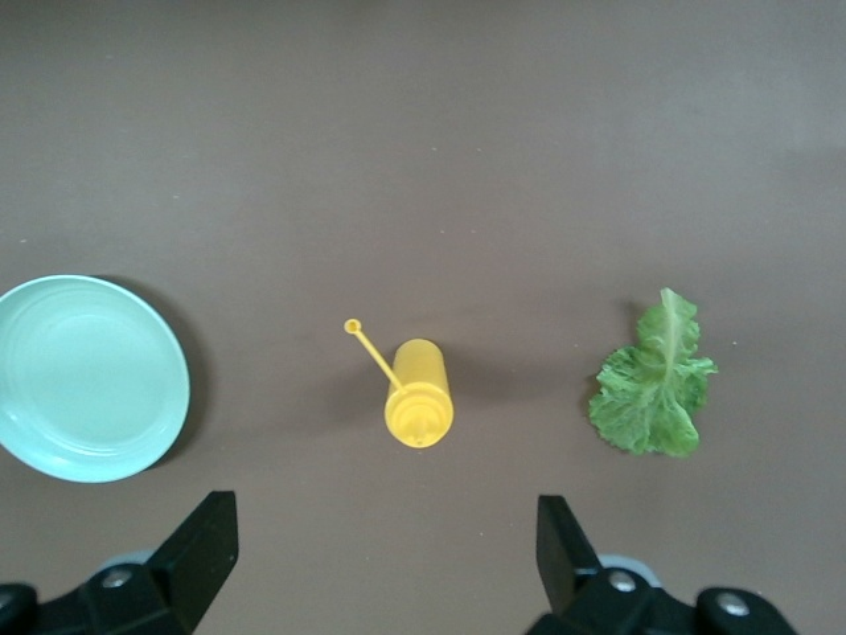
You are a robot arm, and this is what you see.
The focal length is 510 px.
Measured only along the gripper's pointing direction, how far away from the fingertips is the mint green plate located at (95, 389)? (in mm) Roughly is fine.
325mm
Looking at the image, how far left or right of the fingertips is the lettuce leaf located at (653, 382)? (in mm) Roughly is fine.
226mm right
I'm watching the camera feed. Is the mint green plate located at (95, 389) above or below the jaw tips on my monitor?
above
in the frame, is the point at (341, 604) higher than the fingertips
no
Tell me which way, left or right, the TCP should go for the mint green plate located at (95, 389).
left
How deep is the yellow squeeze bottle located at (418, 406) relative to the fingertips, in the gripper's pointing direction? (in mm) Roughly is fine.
179mm
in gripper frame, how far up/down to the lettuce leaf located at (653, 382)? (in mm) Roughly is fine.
36mm down
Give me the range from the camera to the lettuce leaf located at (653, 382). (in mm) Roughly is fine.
476mm
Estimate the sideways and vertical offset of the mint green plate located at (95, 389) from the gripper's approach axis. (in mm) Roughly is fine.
305mm left / 45mm down
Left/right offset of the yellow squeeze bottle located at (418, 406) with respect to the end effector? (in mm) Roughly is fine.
7mm right
